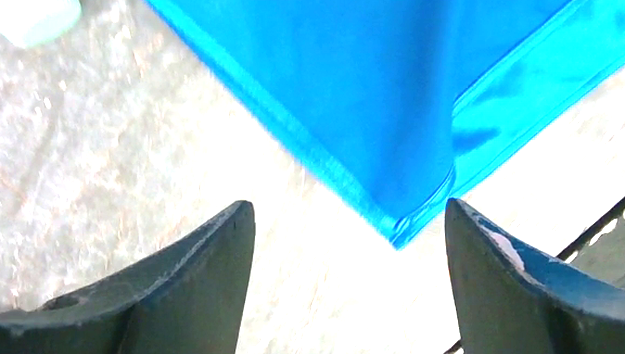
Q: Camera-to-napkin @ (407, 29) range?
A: About 10.3 inches.
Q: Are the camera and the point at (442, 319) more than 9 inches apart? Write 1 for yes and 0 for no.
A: 1
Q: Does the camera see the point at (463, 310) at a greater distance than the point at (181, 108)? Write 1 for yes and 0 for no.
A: 0
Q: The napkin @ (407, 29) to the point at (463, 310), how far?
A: About 7.2 inches.
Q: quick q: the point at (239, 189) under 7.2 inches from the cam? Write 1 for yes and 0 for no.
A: 0
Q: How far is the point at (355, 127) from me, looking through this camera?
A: About 10.9 inches.
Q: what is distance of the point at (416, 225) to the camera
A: About 11.6 inches.
